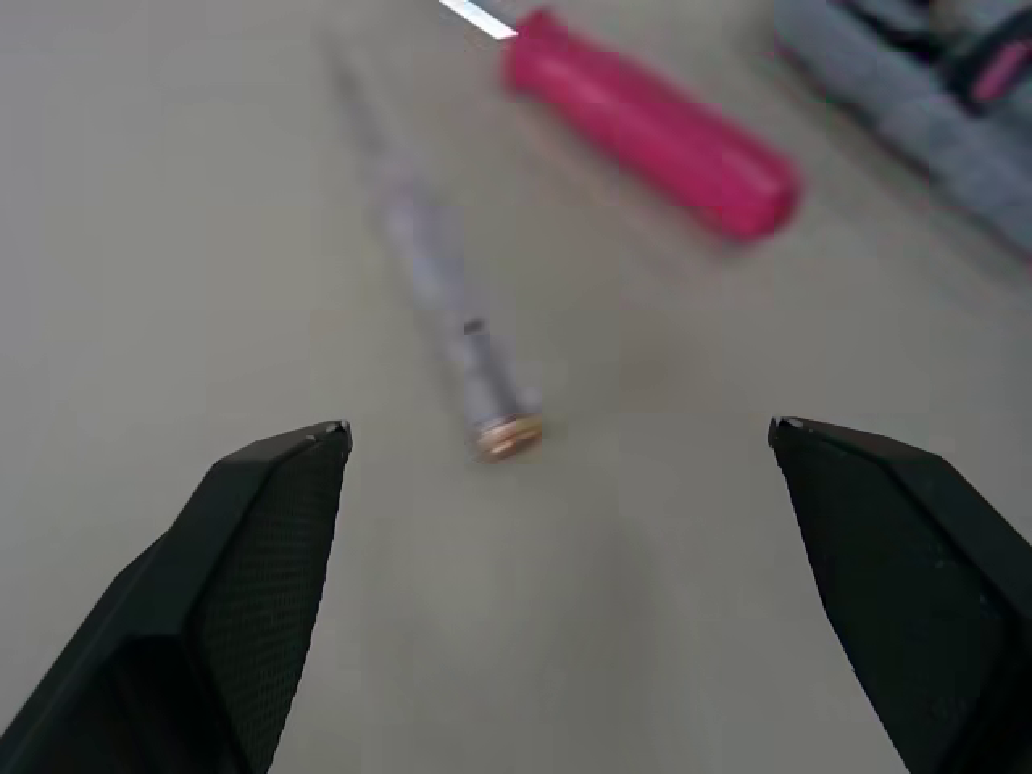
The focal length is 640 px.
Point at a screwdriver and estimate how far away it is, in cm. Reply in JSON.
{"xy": [700, 160], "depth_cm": 17.5}
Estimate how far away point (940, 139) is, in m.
0.19
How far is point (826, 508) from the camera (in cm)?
8.6
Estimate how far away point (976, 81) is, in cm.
18.3
